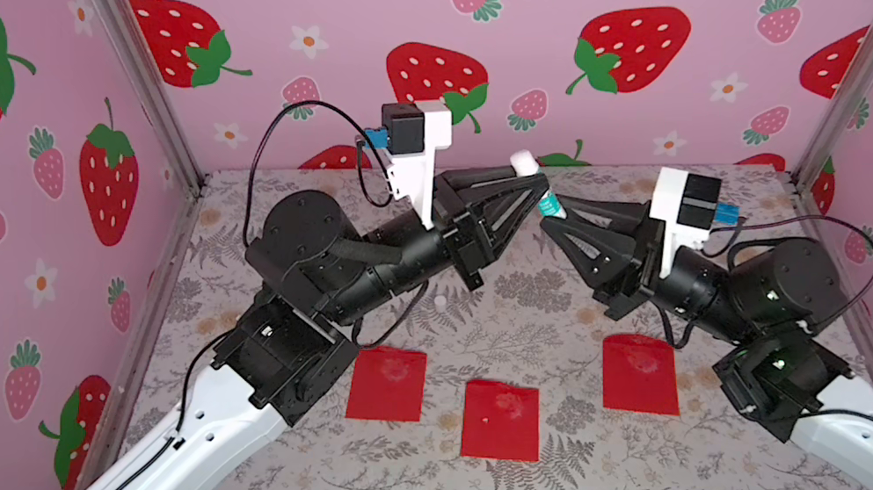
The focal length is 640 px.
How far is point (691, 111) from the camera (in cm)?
117.2
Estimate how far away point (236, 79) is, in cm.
110.5
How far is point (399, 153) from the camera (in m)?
0.468
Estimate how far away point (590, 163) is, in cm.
126.2
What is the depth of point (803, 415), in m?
0.509
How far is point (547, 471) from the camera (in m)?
0.884
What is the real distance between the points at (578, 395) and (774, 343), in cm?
47.1
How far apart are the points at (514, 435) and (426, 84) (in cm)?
60.6
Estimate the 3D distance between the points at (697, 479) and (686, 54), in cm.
66.5
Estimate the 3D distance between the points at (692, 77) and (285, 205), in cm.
88.1
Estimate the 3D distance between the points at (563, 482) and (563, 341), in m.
0.221
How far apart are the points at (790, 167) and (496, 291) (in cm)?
66.5
